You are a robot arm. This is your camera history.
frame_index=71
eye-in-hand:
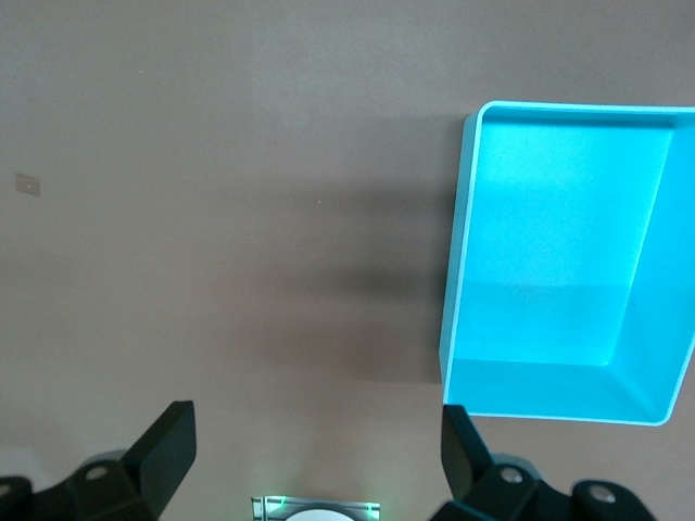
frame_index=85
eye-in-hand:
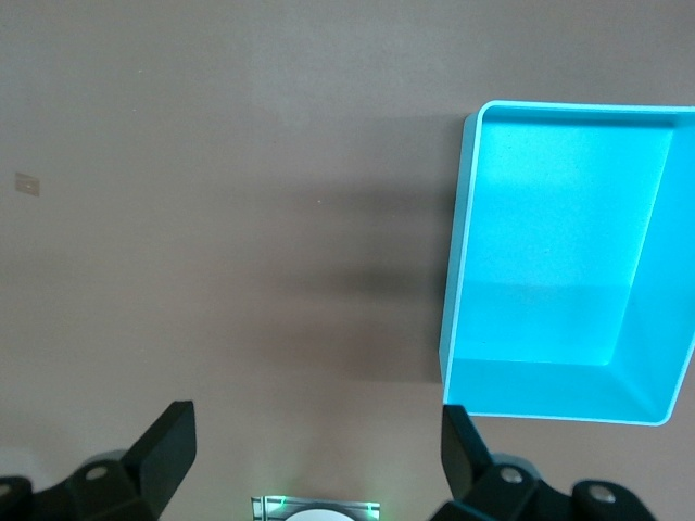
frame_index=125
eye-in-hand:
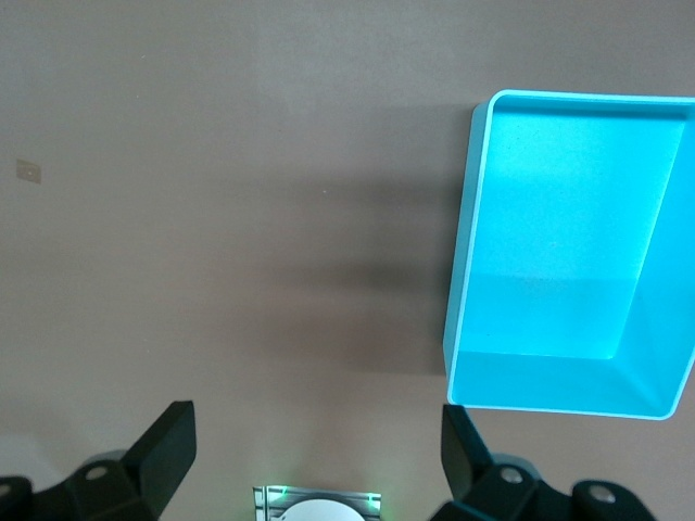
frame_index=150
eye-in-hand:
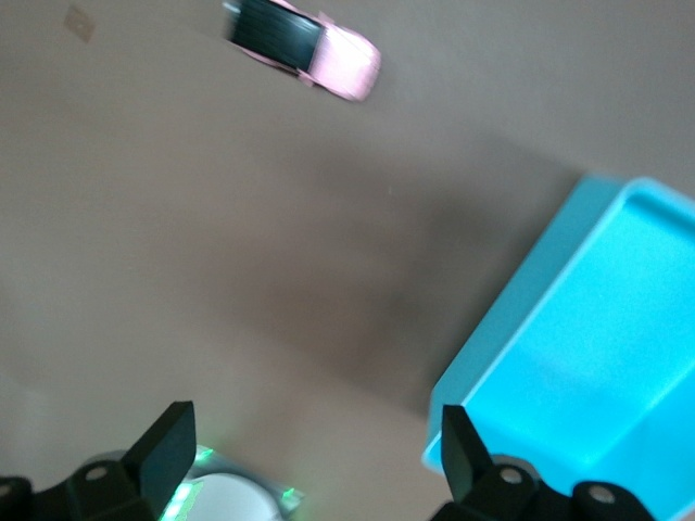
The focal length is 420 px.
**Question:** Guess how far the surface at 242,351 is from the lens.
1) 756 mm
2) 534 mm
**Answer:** 2)

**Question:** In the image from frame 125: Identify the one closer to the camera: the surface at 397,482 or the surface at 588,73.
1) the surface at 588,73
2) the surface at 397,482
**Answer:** 1)

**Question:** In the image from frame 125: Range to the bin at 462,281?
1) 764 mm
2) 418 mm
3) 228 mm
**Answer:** 2)

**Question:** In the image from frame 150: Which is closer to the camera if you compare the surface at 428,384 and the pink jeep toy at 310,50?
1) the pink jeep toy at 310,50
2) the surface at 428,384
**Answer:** 1)

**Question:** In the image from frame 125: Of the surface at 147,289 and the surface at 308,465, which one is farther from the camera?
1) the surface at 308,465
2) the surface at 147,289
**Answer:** 1)

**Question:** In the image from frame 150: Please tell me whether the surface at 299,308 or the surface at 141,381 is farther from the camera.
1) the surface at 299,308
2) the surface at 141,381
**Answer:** 2)

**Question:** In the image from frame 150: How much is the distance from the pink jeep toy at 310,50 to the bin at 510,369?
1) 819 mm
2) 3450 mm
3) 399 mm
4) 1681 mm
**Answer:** 3)

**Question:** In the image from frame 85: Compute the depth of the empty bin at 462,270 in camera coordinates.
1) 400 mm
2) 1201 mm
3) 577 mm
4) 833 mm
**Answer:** 1)

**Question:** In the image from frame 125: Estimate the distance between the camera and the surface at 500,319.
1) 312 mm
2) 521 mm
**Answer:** 2)

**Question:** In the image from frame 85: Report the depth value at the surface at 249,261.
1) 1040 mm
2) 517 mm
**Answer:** 2)

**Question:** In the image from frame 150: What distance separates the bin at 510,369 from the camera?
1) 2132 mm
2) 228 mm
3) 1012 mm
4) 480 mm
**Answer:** 4)

